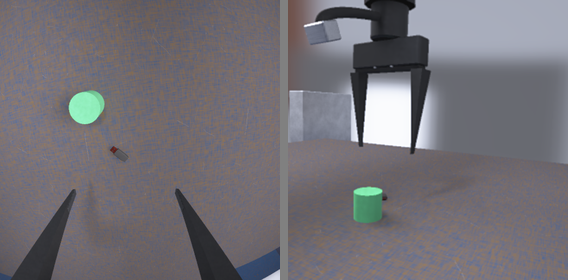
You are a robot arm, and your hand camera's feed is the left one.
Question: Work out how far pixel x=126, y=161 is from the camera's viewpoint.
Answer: ~0.242 m

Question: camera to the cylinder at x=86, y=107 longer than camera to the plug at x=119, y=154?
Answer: no

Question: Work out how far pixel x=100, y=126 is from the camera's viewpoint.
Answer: ~0.222 m

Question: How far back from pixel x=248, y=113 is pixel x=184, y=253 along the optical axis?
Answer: ~0.105 m

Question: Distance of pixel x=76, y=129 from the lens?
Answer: ~0.221 m

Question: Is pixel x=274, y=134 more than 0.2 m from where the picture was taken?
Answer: yes

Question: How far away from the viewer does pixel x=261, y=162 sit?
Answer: ~0.264 m

